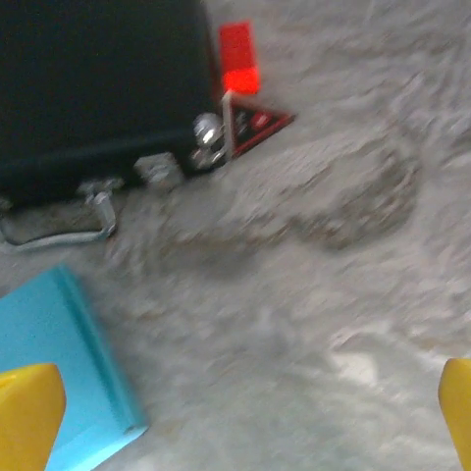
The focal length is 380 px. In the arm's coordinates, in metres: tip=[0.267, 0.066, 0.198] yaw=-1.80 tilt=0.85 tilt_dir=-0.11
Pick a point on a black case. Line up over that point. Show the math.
Black case: pixel (56, 90)
Spot straight below the gripper: (288, 392)
Error right in the image ≈ -0.163 m
Error up in the image ≈ 0.218 m
Image right, in the arm's axes = (cos(yaw), sin(yaw)) = (cos(-1.80), sin(-1.80)) = (-0.227, -0.974)
Image up, in the arm's axes = (-sin(yaw), cos(yaw)) = (0.974, -0.227)
Move = error right × image right + error up × image up = -0.163 × (-0.227, -0.974) + 0.218 × (0.974, -0.227) = (0.249, 0.109) m
Target = tip + move = (0.267, 0.066) + (0.249, 0.109) = (0.516, 0.175) m
Length of the move = √(0.249² + 0.109²) = 0.272 m
Lined up before the move (within 0.02 m)? 0.272 ≥ 0.02, so no
